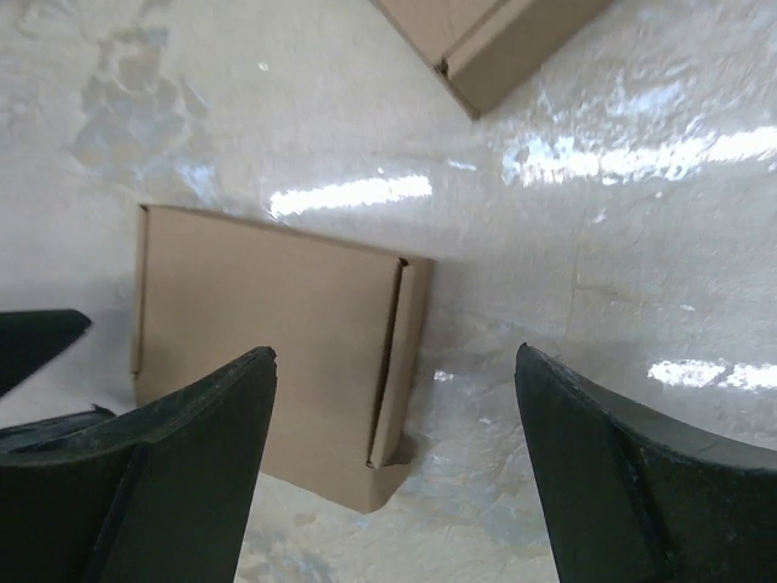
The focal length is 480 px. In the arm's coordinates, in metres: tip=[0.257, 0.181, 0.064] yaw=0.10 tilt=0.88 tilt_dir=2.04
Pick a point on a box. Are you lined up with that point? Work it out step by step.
Box: pixel (227, 286)
Spot straight below the gripper: (443, 335)
Offset right in the picture ≈ -0.086 m
Offset up in the picture ≈ 0.020 m
Picture right, in the arm's axes = (cos(yaw), sin(yaw)) = (cos(0.10), sin(0.10)) = (0.995, 0.100)
Picture up, in the arm's axes = (-sin(yaw), cos(yaw)) = (-0.100, 0.995)
Move = offset right * picture right + offset up * picture up = -0.086 * (0.995, 0.100) + 0.020 * (-0.100, 0.995) = (-0.088, 0.011) m
Target = tip + move = (0.257, 0.181) + (-0.088, 0.011) = (0.169, 0.192) m
Length of the move = sqrt((-0.088)^2 + 0.011^2) = 0.089 m
Lined up (within 0.02 m)? 0.089 >= 0.02, so no
